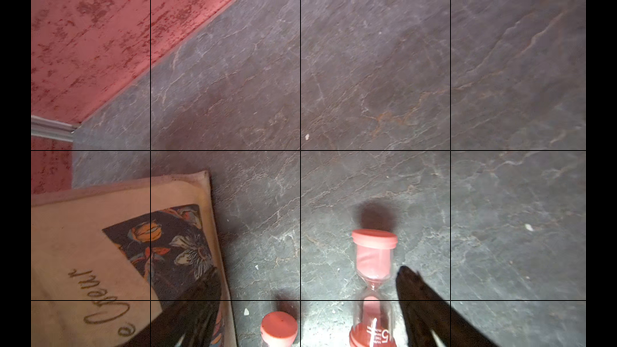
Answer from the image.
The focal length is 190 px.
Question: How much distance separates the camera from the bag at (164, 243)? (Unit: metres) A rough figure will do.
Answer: Approximately 0.22 metres

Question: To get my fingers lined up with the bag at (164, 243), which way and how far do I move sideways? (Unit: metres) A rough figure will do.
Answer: Left: 0.16 metres

